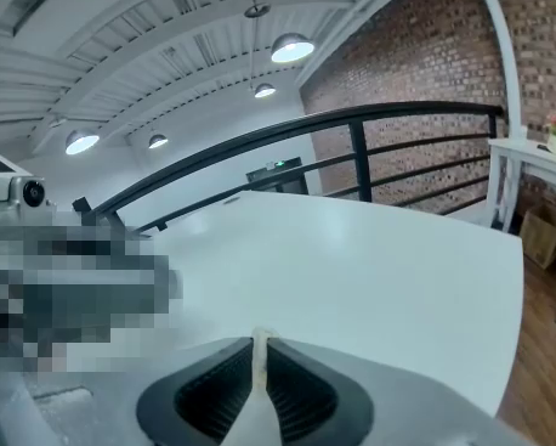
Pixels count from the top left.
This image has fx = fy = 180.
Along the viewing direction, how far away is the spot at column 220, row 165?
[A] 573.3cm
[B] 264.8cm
A
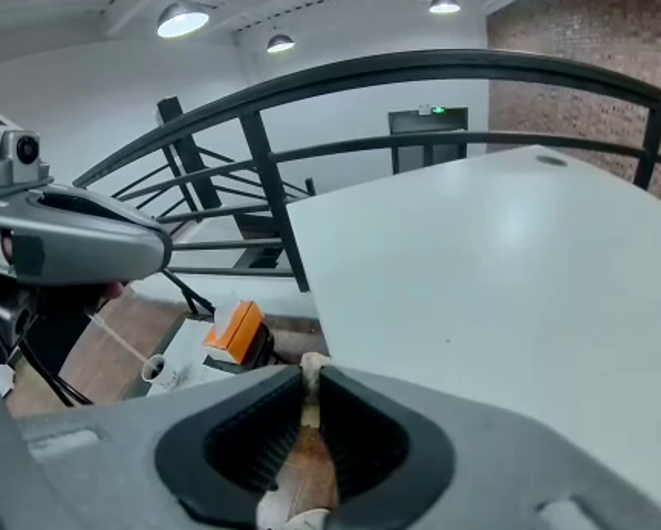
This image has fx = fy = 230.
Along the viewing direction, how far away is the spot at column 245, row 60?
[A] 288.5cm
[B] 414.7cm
B
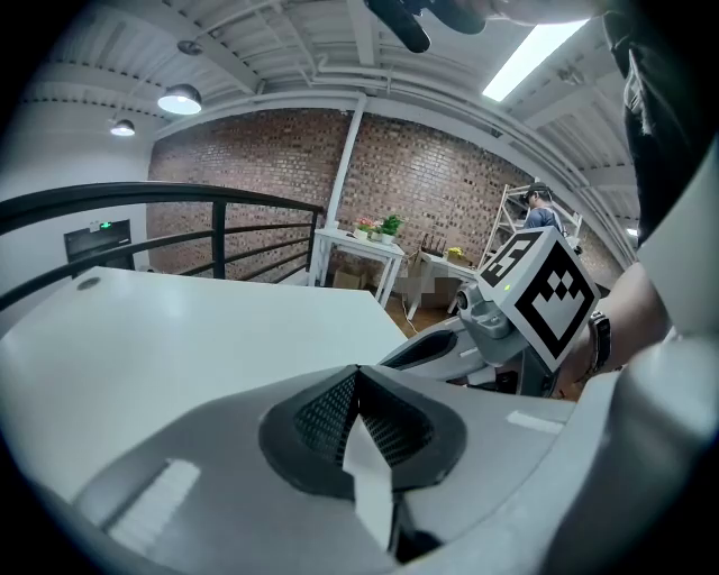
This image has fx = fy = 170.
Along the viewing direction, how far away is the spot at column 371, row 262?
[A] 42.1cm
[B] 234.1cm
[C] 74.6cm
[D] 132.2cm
B
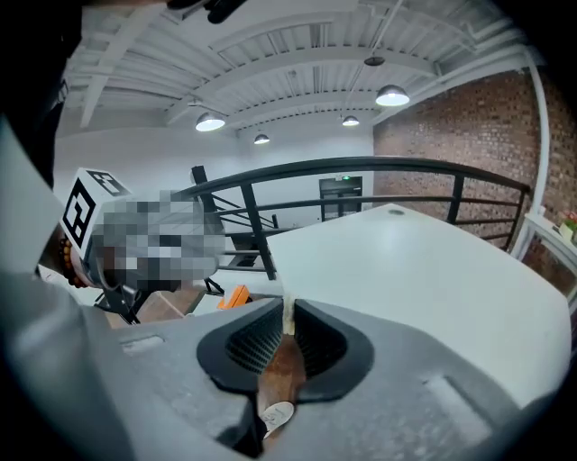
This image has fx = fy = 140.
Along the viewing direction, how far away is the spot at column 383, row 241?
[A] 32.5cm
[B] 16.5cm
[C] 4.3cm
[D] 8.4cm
A
